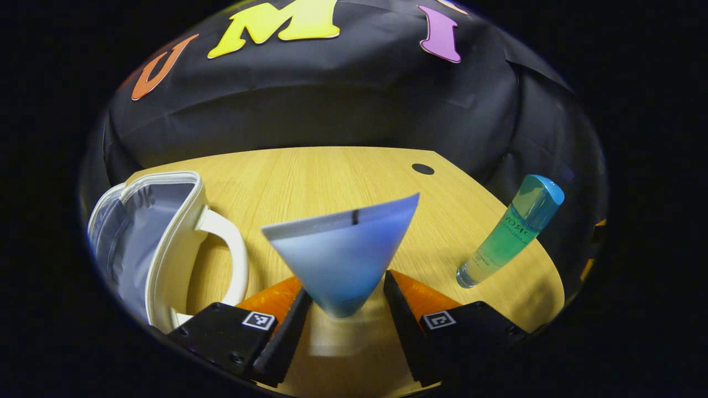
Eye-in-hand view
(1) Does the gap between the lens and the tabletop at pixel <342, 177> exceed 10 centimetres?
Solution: yes
